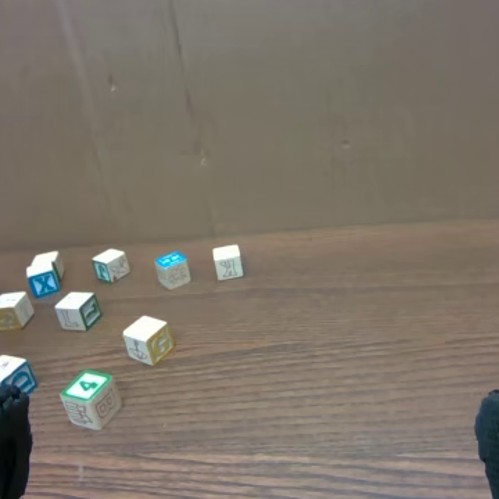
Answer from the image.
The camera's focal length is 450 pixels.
Would sliding the whitish cube near (149, 340) rightward in the image start closing the horizontal gap to the white teal-sided wooden cube near (7, 372)?
no

In photo terms, if a rope tied to the whitish cube near (149, 340) is pulled rightwards, does the whitish cube near (149, 340) move away from the centre or toward the centre?
toward the centre

